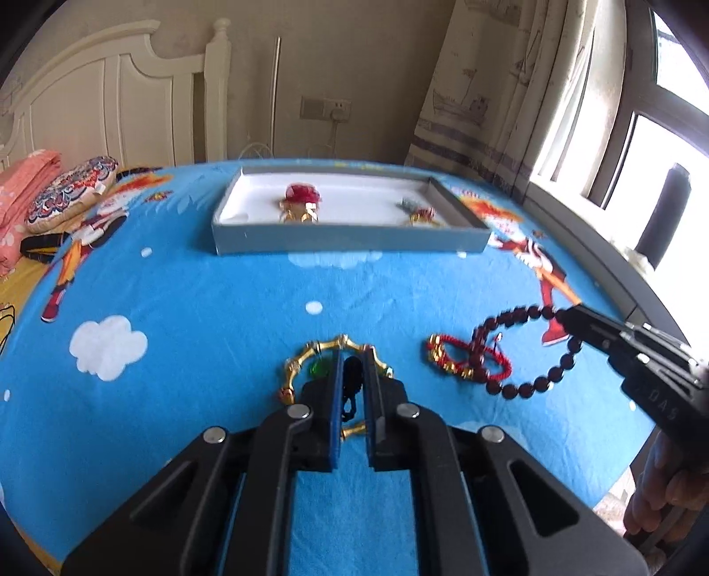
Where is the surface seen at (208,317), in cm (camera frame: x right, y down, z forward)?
(-10.8, 1.9, 18.2)

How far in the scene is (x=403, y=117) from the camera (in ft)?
2.840

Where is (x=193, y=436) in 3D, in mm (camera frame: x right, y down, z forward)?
(-91, 82, 119)

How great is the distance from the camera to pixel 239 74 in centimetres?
64.4

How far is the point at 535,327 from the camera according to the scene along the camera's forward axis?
0.224 meters

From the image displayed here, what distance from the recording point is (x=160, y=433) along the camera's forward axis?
114 millimetres

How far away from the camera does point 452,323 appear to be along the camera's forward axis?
21.3cm

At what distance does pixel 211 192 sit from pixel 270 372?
0.949 ft

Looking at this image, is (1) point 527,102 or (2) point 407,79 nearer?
(1) point 527,102

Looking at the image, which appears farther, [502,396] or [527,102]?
[527,102]

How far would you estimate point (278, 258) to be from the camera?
0.793 ft

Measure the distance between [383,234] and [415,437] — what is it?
209 millimetres

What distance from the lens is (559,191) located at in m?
0.478

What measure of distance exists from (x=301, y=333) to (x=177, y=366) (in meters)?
0.091

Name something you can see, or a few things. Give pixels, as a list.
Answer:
- gold bracelet (308, 353)
- black cord (352, 386)

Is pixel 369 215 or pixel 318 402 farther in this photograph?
pixel 369 215

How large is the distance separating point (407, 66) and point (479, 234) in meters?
0.870

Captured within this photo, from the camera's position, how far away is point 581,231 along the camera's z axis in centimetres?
35.5
